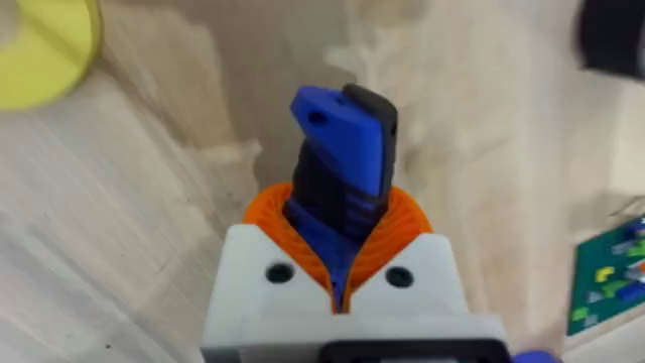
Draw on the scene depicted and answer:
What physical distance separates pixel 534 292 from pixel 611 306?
0.461ft

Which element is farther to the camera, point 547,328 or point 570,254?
point 547,328

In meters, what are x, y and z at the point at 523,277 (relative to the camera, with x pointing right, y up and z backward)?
(0.202, -0.105, -0.379)

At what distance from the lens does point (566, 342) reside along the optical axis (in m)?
0.472

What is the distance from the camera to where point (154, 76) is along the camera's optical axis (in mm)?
195

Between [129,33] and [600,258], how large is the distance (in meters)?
0.473

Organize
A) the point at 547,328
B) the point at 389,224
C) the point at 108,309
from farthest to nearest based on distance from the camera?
the point at 547,328 → the point at 108,309 → the point at 389,224

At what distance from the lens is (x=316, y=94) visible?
0.165m

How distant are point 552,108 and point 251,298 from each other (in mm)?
273

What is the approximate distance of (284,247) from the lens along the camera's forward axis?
137mm

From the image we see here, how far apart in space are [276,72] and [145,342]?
0.229 metres

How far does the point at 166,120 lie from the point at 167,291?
13.0cm

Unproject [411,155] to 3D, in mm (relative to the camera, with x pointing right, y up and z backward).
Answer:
(61, 14, -266)

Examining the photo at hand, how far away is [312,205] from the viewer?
16.8 centimetres

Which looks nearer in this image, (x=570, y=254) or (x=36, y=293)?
(x=36, y=293)

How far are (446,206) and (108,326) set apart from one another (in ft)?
0.888

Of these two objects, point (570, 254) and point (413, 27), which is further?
point (570, 254)

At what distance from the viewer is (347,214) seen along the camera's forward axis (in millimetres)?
163

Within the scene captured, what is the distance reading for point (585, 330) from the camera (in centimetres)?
46.7

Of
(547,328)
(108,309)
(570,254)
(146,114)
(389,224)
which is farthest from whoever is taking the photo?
(547,328)

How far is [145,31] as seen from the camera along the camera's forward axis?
0.185 m

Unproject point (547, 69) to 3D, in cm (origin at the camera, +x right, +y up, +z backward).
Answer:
(15.8, 7.6, -26.3)

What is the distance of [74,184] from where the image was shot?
210 millimetres
